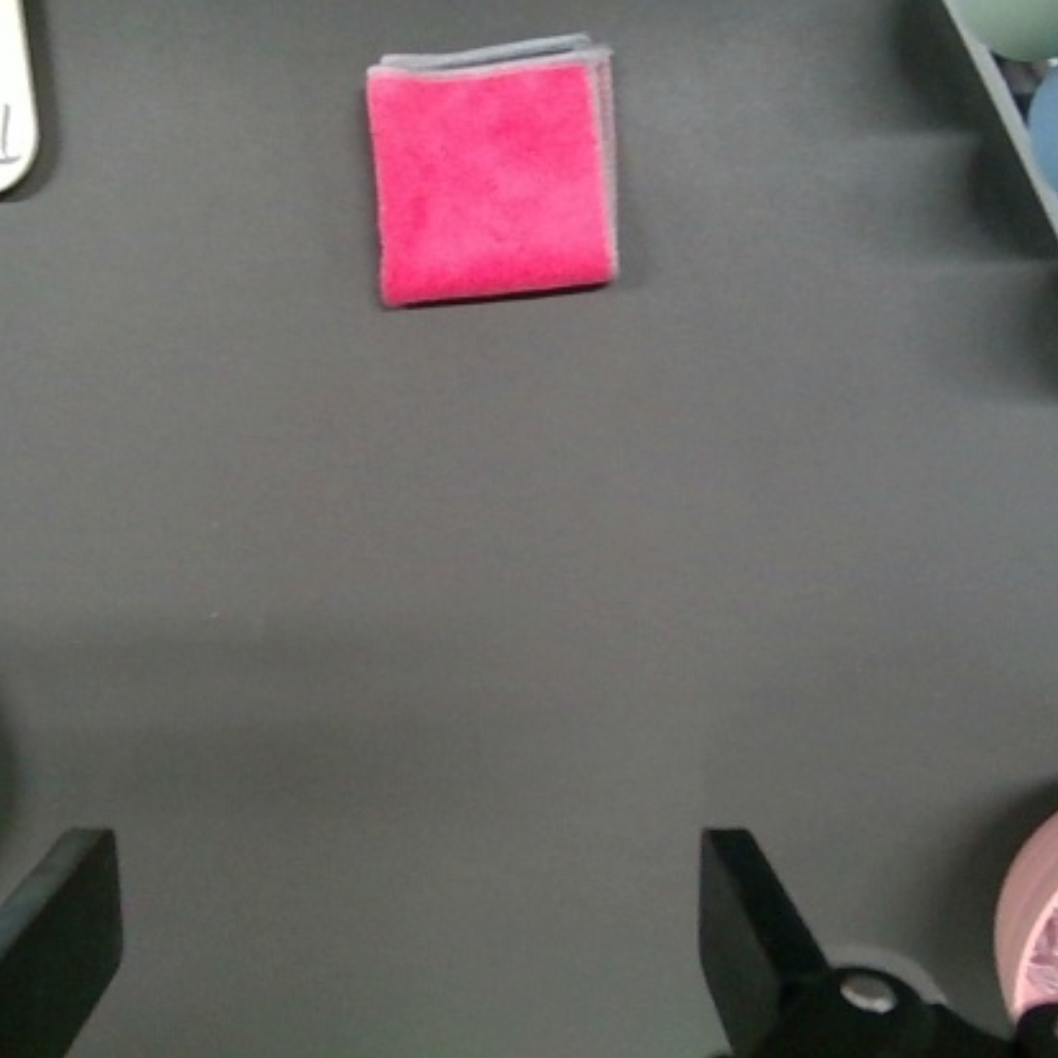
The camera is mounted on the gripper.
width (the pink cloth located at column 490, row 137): 11.9 centimeters
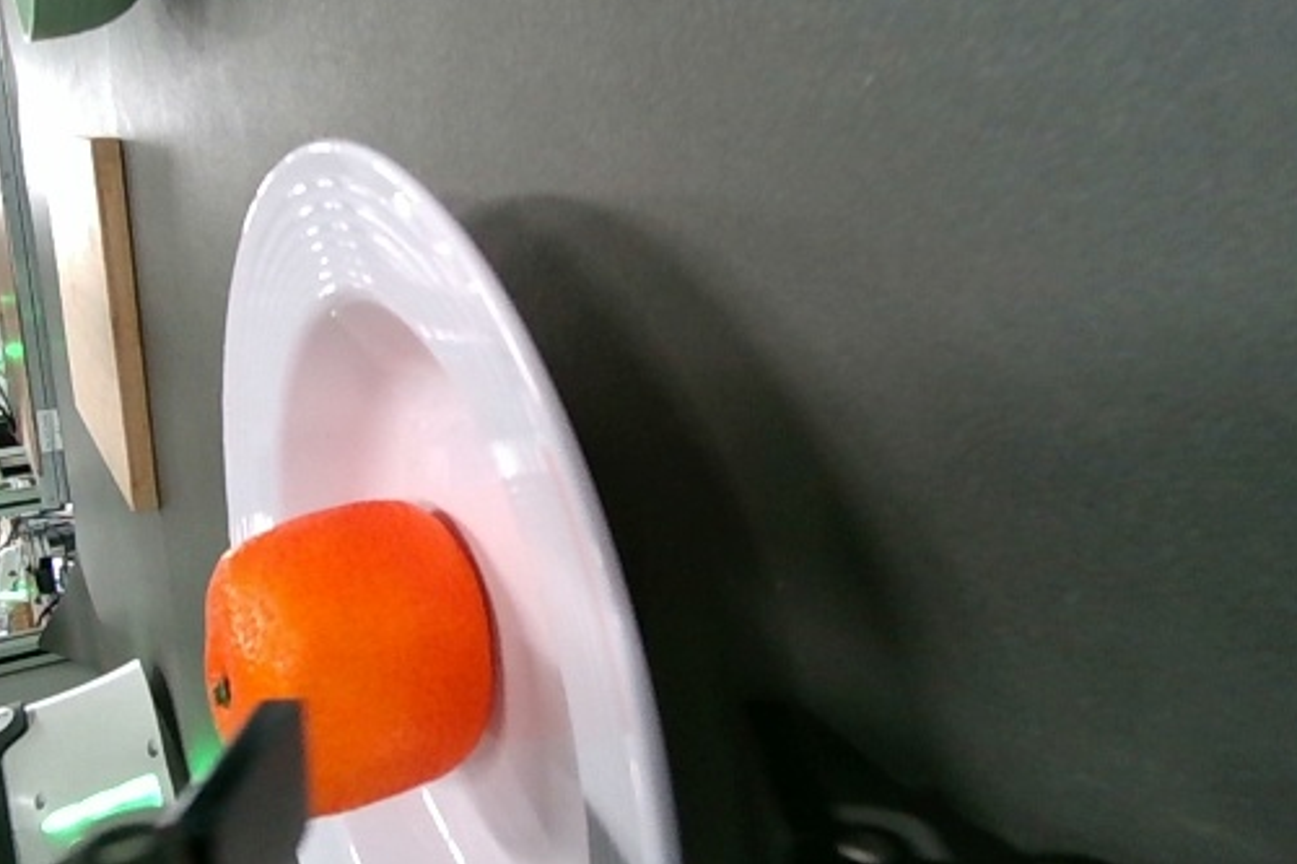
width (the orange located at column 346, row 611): 6.2 centimeters
